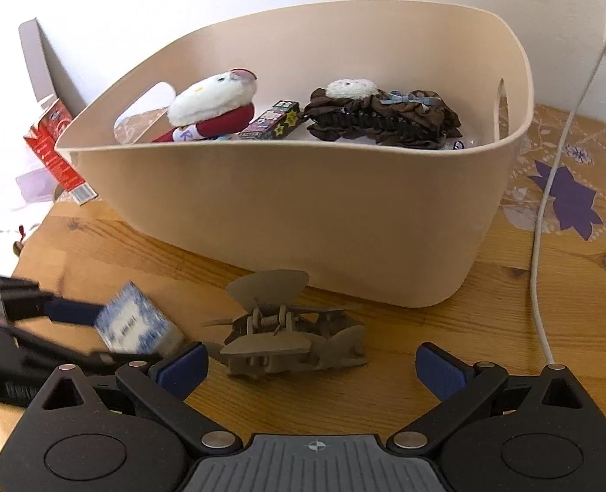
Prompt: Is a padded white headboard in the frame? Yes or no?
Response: no

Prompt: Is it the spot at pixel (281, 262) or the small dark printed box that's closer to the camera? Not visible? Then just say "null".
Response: spot at pixel (281, 262)

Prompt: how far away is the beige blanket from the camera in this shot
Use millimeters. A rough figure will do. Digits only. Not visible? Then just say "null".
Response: null

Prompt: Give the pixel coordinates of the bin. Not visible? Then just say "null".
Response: (297, 208)

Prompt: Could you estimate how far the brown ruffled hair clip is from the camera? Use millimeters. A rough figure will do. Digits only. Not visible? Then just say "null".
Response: 242

